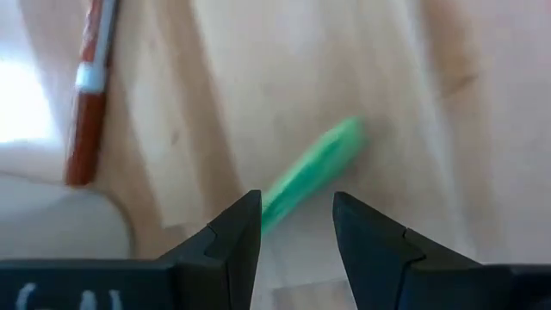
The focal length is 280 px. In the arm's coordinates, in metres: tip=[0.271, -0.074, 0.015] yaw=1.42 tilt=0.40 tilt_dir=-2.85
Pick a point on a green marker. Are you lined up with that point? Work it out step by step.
Green marker: at (309, 172)
Going straight down, the gripper lands at: (305, 201)
Gap right in the image ≈ 0.001 m
Gap up in the image ≈ 0.013 m
Image right, in the arm's axes = (cos(yaw), sin(yaw)) = (cos(1.42), sin(1.42)) = (0.150, 0.989)
Image up, in the arm's axes = (-sin(yaw), cos(yaw)) = (-0.989, 0.150)
Move = gap right * image right + gap up * image up = 0.001 * (0.150, 0.989) + 0.013 * (-0.989, 0.150) = (-0.013, 0.003) m
Goal = tip + move = (0.271, -0.074) + (-0.013, 0.003) = (0.258, -0.071) m
Length of the move = sqrt((-0.013)^2 + 0.003^2) = 0.013 m
Lined up (within 0.02 m)? 0.013 < 0.02, so yes
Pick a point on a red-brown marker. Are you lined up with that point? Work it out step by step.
Red-brown marker: at (89, 95)
Going straight down, the gripper lands at: (305, 201)
Gap right in the image ≈ -0.099 m
Gap up in the image ≈ 0.049 m
Image right, in the arm's axes = (cos(yaw), sin(yaw)) = (cos(1.42), sin(1.42)) = (0.150, 0.989)
Image up, in the arm's axes = (-sin(yaw), cos(yaw)) = (-0.989, 0.150)
Move = gap right * image right + gap up * image up = -0.099 * (0.150, 0.989) + 0.049 * (-0.989, 0.150) = (-0.063, -0.091) m
Goal = tip + move = (0.271, -0.074) + (-0.063, -0.091) = (0.208, -0.165) m
Length of the move = sqrt((-0.063)^2 + (-0.091)^2) = 0.111 m
Lined up (within 0.02 m)? 0.111 >= 0.02, so no
